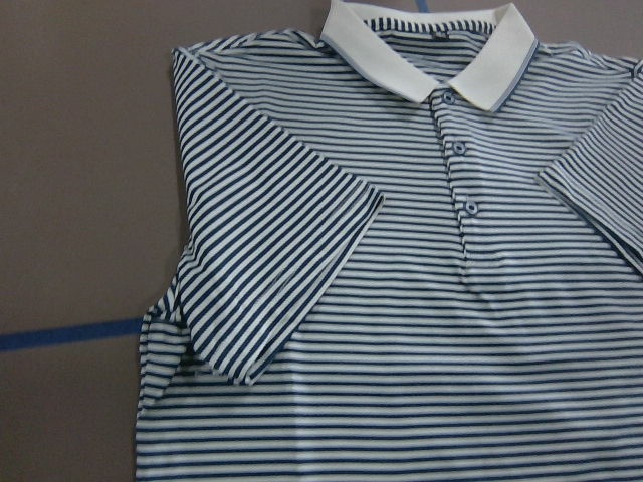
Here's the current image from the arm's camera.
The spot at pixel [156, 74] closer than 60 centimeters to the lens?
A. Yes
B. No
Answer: A
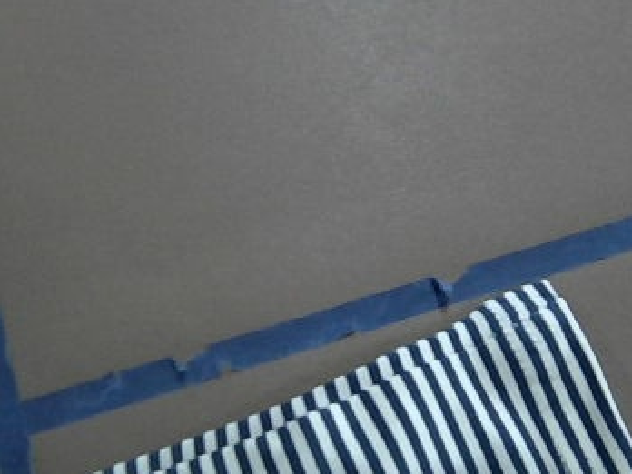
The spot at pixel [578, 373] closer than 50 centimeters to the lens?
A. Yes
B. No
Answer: A
